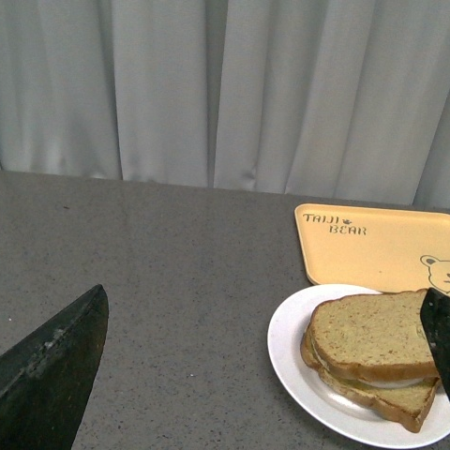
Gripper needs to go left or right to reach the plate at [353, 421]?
right
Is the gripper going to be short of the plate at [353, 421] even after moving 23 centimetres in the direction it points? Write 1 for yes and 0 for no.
0
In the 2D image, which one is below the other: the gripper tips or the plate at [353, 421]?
the plate at [353, 421]
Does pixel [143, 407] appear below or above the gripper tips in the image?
below
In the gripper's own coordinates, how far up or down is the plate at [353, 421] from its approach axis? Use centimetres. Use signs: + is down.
25.1
